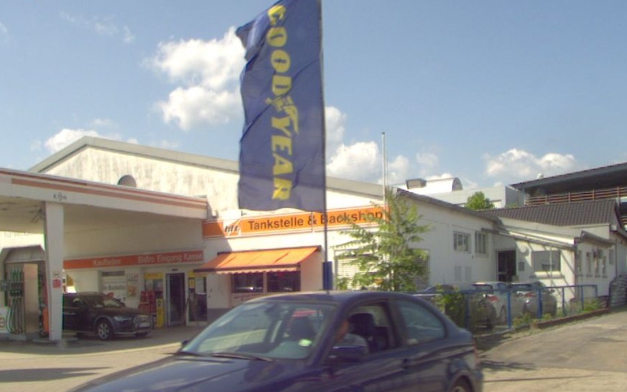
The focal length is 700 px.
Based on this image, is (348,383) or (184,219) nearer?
(348,383)

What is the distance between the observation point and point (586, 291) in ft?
96.4

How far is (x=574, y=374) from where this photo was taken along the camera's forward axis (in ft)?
38.6

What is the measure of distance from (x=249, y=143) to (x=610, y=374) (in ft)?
23.3

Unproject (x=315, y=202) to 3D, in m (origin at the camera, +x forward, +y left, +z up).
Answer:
(10.92, -0.02, -0.10)

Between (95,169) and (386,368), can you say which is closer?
(386,368)

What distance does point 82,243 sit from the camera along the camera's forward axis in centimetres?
3136

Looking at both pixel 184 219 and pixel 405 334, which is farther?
pixel 184 219

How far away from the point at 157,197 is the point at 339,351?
21.3 meters

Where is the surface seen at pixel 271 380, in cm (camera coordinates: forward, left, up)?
(443, 27, -115)

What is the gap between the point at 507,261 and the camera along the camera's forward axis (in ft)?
115

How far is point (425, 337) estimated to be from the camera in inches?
245

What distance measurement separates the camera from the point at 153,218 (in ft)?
90.1

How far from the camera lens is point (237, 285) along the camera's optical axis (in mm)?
32929

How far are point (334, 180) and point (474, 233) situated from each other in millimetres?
9573

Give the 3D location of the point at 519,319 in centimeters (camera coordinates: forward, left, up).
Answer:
(2037, -597, -345)

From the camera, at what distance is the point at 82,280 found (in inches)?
1229

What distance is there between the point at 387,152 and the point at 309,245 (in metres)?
4.29

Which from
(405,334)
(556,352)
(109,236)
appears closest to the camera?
(405,334)

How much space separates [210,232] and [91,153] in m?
7.78

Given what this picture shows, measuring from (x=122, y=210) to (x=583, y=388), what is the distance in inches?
696

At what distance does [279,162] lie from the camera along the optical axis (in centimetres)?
1083

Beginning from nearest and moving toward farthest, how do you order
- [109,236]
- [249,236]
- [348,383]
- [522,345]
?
[348,383], [522,345], [249,236], [109,236]
